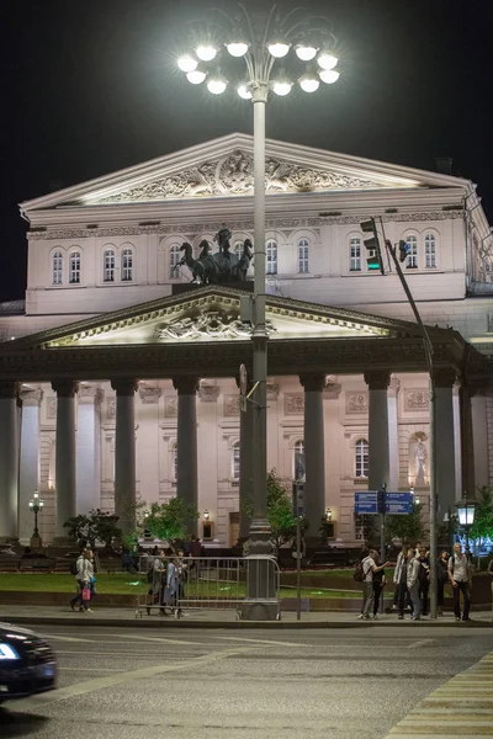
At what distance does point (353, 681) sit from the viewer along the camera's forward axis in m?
19.4

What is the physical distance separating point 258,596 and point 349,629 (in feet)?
8.00

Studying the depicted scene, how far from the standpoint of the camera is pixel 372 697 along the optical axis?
1748cm

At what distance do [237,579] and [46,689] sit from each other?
23719 millimetres

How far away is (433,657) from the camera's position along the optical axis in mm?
23812

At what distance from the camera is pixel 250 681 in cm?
1939

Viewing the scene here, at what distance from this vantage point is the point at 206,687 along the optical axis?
61.1 ft

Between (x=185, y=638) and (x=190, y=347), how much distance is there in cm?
4632

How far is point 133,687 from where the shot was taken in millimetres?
18594

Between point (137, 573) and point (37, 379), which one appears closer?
point (137, 573)

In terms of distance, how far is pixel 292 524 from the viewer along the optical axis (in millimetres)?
70812

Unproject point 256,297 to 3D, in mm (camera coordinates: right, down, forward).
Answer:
(260, -1791, 34844)

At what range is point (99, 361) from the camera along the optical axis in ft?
251

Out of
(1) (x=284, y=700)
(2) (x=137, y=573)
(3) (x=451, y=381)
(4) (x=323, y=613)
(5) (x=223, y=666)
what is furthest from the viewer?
(3) (x=451, y=381)

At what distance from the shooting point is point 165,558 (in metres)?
39.0

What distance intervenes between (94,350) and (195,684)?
5790 cm

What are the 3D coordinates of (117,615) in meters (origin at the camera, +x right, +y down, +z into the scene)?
(-3.58, 6.83, 38.97)

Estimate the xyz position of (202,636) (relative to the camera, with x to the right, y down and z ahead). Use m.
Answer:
(-0.97, 5.89, 30.97)

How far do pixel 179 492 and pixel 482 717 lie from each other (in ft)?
198

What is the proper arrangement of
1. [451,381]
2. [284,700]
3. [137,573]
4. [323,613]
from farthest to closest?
[451,381], [137,573], [323,613], [284,700]

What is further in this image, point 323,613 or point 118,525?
point 118,525

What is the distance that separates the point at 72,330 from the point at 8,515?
35.1 ft

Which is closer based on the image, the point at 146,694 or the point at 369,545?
the point at 146,694
